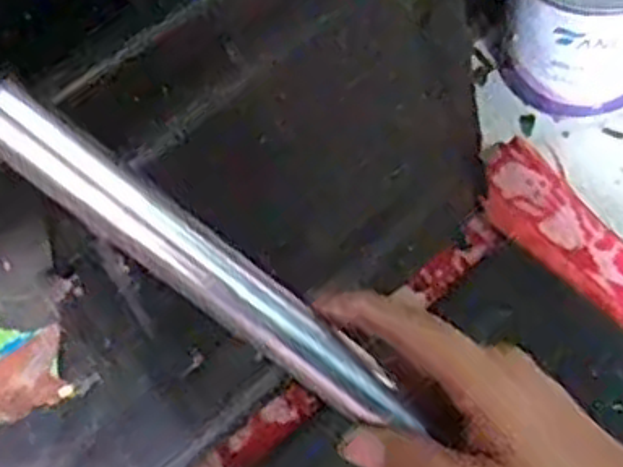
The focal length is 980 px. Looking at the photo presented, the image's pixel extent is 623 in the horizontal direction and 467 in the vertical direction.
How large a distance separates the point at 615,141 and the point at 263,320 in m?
0.644

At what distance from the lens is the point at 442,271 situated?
0.866 m

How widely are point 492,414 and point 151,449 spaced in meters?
0.391

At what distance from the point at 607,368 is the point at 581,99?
28.3cm

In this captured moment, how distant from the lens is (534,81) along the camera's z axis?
936mm

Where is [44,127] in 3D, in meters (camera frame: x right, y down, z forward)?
(-0.093, -0.038, 0.347)

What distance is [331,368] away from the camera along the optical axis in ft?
1.289

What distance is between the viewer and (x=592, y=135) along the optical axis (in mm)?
937

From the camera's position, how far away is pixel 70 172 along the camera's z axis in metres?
0.352

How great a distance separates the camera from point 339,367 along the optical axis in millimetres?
395

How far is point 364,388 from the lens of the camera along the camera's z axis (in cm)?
39.9

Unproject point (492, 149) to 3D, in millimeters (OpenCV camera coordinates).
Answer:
(162, -75, 867)

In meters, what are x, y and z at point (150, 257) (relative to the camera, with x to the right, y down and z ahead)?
(-0.059, 0.008, 0.365)

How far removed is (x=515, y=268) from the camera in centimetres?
83.4

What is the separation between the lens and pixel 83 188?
354 millimetres

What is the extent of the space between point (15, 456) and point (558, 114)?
58.8cm
